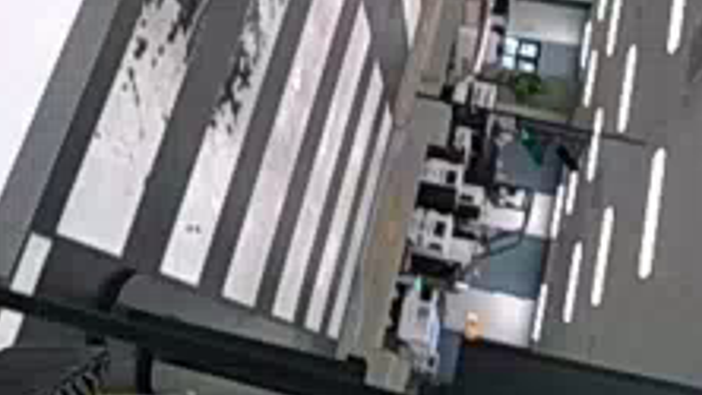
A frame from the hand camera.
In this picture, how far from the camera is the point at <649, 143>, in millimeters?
Depth: 7452 mm.
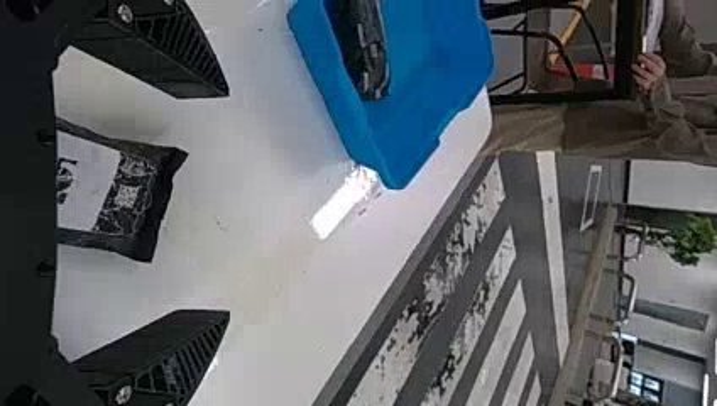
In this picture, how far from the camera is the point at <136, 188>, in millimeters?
Depth: 243 mm.
